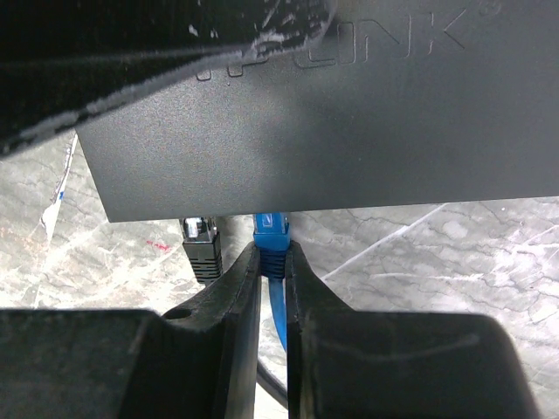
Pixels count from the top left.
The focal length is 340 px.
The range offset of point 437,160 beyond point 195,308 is 2.3cm.
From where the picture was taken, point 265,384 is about 18.6cm away.
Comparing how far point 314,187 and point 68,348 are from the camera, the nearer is point 68,348.
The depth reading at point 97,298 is 17.7cm.
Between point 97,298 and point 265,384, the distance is 10.0cm.
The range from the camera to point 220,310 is 7.7cm.
